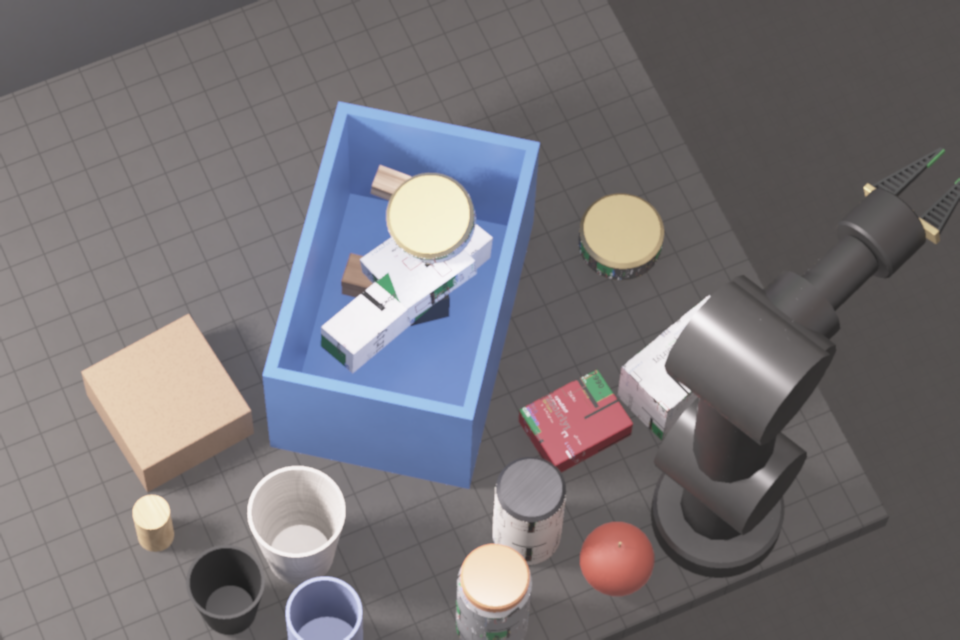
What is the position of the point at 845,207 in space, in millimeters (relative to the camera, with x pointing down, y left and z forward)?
(-143, -463, 3800)

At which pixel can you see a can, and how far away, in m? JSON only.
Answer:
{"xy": [529, 508], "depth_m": 2.790}

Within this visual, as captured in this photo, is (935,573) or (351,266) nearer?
(351,266)

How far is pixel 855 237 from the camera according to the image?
2.705 m

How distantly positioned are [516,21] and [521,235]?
332 mm

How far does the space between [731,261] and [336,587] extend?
1.829 feet

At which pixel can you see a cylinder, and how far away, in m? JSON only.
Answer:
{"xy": [153, 523], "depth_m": 2.842}

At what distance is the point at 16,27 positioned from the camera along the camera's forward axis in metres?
3.004

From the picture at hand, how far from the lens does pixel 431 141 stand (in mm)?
2924

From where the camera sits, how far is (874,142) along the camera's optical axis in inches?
151.21

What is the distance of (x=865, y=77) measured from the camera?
3881mm

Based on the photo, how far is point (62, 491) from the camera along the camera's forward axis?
2.919 meters

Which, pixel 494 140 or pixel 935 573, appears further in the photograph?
pixel 935 573

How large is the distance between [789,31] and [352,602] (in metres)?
1.390

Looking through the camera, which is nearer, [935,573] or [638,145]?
[638,145]

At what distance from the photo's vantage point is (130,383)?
290.7 centimetres

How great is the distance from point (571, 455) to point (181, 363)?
39.0 centimetres

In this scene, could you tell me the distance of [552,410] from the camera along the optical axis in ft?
9.626

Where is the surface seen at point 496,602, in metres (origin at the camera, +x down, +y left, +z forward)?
(0.258, -0.015, 2.734)
